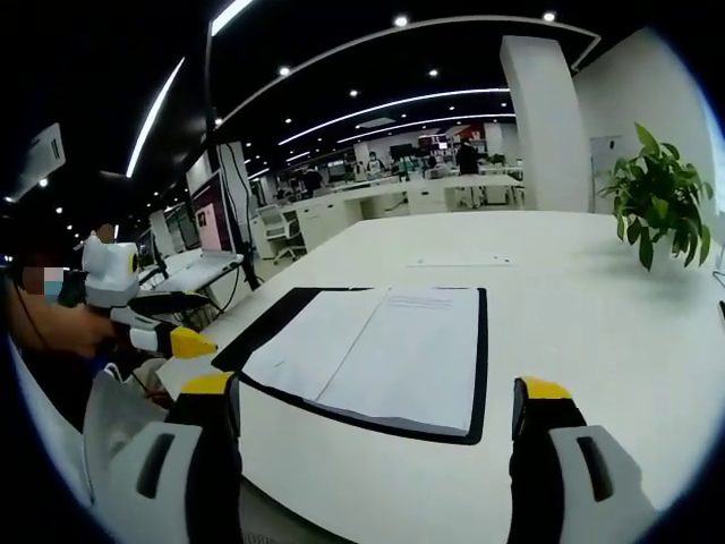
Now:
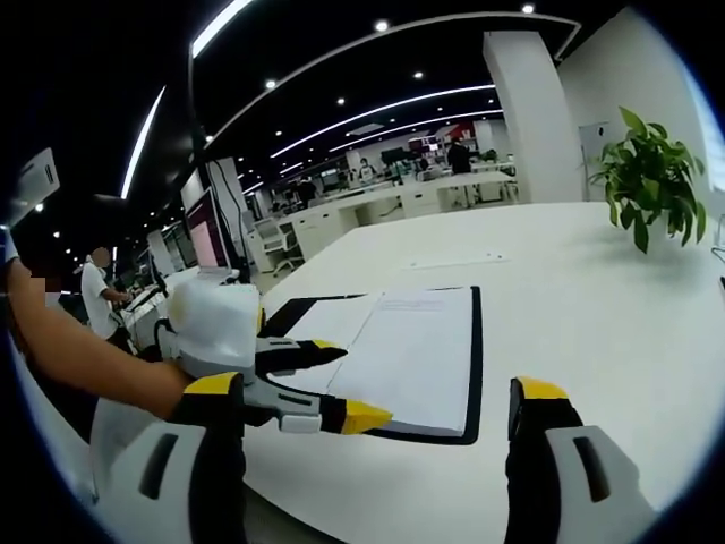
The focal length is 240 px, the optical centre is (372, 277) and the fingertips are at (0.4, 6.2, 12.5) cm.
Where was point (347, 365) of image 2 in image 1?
[351, 359]
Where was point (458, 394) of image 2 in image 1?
[463, 394]
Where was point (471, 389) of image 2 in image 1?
[477, 389]
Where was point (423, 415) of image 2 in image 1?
[428, 413]
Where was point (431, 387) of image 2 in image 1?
[436, 385]
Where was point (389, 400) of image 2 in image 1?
[393, 398]
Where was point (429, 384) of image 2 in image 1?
[435, 383]
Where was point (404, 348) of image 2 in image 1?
[410, 345]
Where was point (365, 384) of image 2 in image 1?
[369, 379]
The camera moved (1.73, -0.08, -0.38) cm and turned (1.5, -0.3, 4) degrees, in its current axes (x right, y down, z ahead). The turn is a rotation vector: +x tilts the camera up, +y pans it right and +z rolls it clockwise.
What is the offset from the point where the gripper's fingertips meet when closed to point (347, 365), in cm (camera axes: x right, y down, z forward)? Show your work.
In image 1: (351, 359)
Lens distortion: too large to triangulate
Depth by eye ~ 33.5 cm
Right of the camera ~ -3.7 cm
Down from the camera ~ 12.9 cm
Offset = (right, down, depth) - fingertips = (-3.7, 12.9, 33.5) - (0.4, 6.2, 12.5) = (-4.1, 6.7, 21.0) cm
Would closing now pinch that exact spot? no
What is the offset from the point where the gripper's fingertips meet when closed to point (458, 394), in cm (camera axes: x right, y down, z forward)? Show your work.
In image 1: (463, 394)
Lens distortion: too large to triangulate
Depth by eye ~ 23.4 cm
Right of the camera ~ 9.7 cm
Down from the camera ~ 13.2 cm
Offset = (right, down, depth) - fingertips = (9.7, 13.2, 23.4) - (0.4, 6.2, 12.5) = (9.3, 7.0, 10.9) cm
Would closing now pinch that exact spot? no
